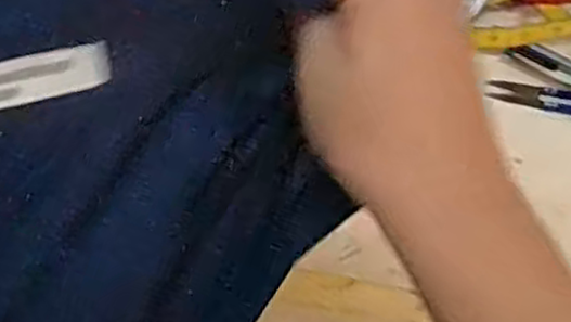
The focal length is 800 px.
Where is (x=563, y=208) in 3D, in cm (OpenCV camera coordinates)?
(17.8, 3.1, 56.0)

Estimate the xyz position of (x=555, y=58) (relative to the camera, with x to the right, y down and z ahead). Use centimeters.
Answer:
(20.5, -8.0, 66.6)

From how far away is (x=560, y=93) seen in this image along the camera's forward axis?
2.072 feet

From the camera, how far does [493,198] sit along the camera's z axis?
261mm

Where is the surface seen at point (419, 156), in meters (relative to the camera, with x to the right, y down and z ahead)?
(0.041, -0.001, 0.260)

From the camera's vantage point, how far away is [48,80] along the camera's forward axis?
0.256 m

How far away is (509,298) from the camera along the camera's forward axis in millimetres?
267

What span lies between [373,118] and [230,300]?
12.0 cm

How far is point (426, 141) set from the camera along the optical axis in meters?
0.258

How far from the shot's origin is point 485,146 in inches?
10.21

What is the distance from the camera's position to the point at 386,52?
255 millimetres

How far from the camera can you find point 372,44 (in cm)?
25.6

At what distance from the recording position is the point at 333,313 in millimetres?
497
